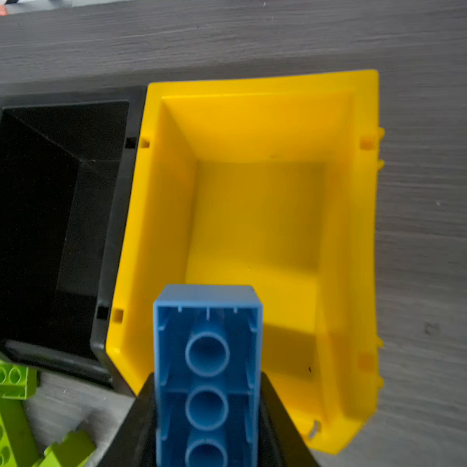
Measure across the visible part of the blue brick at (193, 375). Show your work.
Actual size ≈ 3.1 cm
Edge pixels: (153, 375), (260, 375)
Size in the image = 260 - 153 = 107 px
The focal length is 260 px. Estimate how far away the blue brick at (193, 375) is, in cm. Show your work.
Depth = focal length * actual size / size in the image = 260 * 3.1 / 107 = 7.5 cm
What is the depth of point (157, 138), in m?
0.146
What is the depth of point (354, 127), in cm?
11.9
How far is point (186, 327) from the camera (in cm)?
8.3
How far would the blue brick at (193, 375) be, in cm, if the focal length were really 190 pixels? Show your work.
Depth = focal length * actual size / size in the image = 190 * 3.1 / 107 = 5.5 cm
